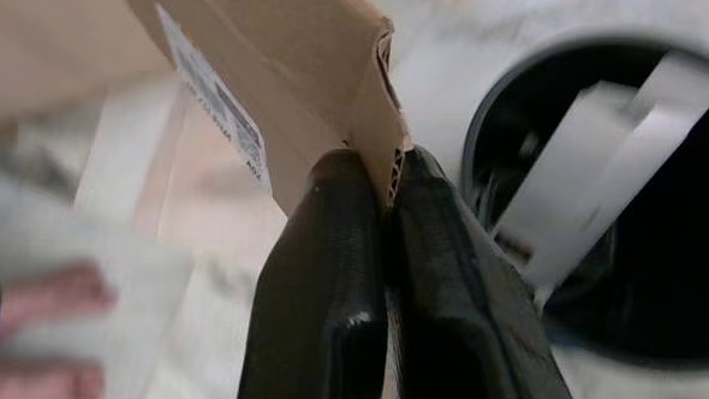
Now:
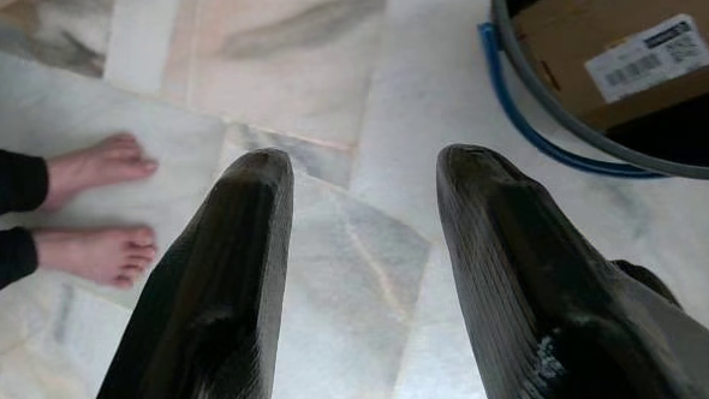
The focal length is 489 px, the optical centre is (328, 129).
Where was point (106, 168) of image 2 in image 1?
[64, 298]
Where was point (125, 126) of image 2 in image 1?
[89, 253]
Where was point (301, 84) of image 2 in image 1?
[272, 224]
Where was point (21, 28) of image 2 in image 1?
out of view
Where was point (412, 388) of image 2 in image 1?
out of view
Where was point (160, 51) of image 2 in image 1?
[137, 180]
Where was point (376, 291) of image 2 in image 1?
out of view
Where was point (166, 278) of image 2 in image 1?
on the gripper
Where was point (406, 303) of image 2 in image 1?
out of view
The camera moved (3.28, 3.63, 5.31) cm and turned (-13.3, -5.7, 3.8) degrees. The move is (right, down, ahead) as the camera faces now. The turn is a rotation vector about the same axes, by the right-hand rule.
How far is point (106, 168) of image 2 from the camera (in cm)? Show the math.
Match in image 1: (64, 298)
Lens distortion: small
Corrected for the turn = (64, 298) rotated by (13.3, 5.7, -3.8) degrees = (142, 187)
Shift in x = 142 − 106 = 36 px
Pixels from centre = 142 − 328 = -186 px
Depth = (focal length × move right − pixels from centre × move ahead) / shift = (489 × 3.28 − (-186) × 5.31) / 36 = (1603.92 − (-987.66)) / 36 = 2591.58 / 36 = 72.0 cm
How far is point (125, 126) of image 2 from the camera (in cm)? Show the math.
Match in image 1: (89, 253)
Lens distortion: small
Corrected for the turn = (89, 253) rotated by (13.3, 5.7, -3.8) degrees = (158, 147)
Shift in x = 158 − 125 = 33 px
Pixels from centre = 158 − 328 = -170 px
Depth = (focal length × move right − pixels from centre × move ahead) / shift = (489 × 3.28 − (-170) × 5.31) / 33 = (1603.92 − (-902.7)) / 33 = 2506.62 / 33 = 76.0 cm
